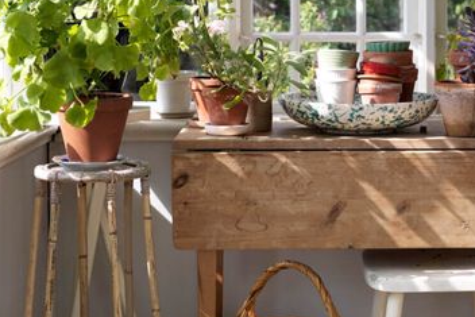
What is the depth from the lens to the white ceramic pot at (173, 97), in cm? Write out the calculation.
Edge pixels: (180, 71), (180, 118)
Physical size across the view ≈ 14.8 cm
Apparent size = 118 - 71 = 47 px
Focal length ≈ 1050 px
Distance from the camera = focal length × physical size / apparent size = 1050 × 14.8 / 47 = 330.6 cm
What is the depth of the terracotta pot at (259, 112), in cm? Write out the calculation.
Edge pixels: (258, 95), (256, 135)
Physical size across the view ≈ 10.9 cm
Apparent size = √((258 - 256)² + (135 - 95)²) = 40 px
Distance from the camera = focal length × physical size / apparent size = 1050 × 10.9 / 40 = 286.1 cm
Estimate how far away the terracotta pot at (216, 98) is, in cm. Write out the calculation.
Edge pixels: (193, 100), (246, 101)
Physical size across the view ≈ 14.2 cm
Apparent size = √((246 - 193)² + (101 - 100)²) = 53 px
Distance from the camera = focal length × physical size / apparent size = 1050 × 14.2 / 53 = 281.3 cm
